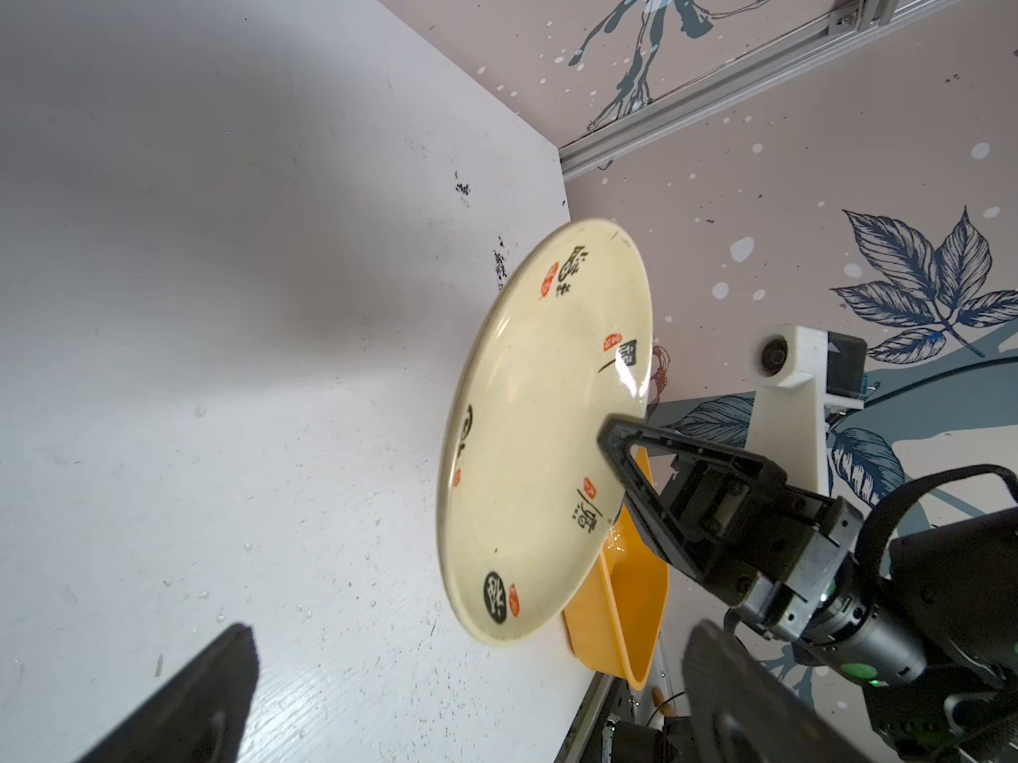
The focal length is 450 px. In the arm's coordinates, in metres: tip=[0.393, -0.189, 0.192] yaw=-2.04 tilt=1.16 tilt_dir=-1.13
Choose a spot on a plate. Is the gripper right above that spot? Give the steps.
Plate: pixel (561, 351)
Going straight down, the gripper lands at: (128, 603)
Gap right in the image: about 0.076 m
Gap up in the image: about 0.093 m
Image right, in the arm's axes = (cos(yaw), sin(yaw)) = (cos(-2.04), sin(-2.04)) = (-0.452, -0.892)
Image up, in the arm's axes = (-sin(yaw), cos(yaw)) = (0.892, -0.452)
Move = gap right * image right + gap up * image up = 0.076 * (-0.452, -0.892) + 0.093 * (0.892, -0.452) = (0.049, -0.110) m
Goal = tip + move = (0.393, -0.189) + (0.049, -0.110) = (0.442, -0.299) m
Length of the move = sqrt(0.049^2 + (-0.110)^2) = 0.120 m
Lined up (within 0.02 m)? 0.120 >= 0.02, so no
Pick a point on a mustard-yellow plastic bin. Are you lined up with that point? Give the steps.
Mustard-yellow plastic bin: pixel (614, 613)
Going straight down, the gripper lands at: (128, 603)
Gap right in the image: about 0.409 m
Gap up in the image: about -0.035 m
Image right, in the arm's axes = (cos(yaw), sin(yaw)) = (cos(-2.04), sin(-2.04)) = (-0.452, -0.892)
Image up, in the arm's axes = (-sin(yaw), cos(yaw)) = (0.892, -0.452)
Move = gap right * image right + gap up * image up = 0.409 * (-0.452, -0.892) + (-0.035) * (0.892, -0.452) = (-0.216, -0.349) m
Goal = tip + move = (0.393, -0.189) + (-0.216, -0.349) = (0.177, -0.538) m
Length of the move = sqrt((-0.216)^2 + (-0.349)^2) = 0.410 m
Lined up (within 0.02 m)? 0.410 >= 0.02, so no
